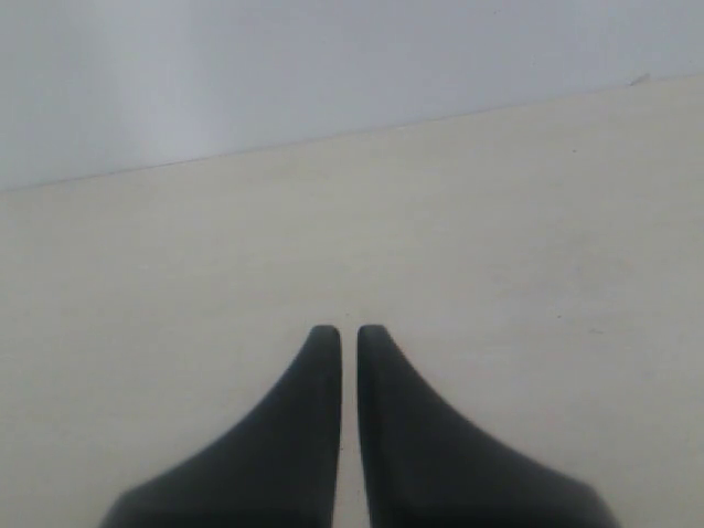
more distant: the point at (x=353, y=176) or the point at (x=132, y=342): point at (x=353, y=176)
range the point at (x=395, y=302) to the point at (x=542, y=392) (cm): 12.4
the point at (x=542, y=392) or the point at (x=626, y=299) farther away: point at (x=626, y=299)
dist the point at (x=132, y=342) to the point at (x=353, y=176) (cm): 28.3
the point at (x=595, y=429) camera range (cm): 30.2
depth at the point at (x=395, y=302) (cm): 40.9
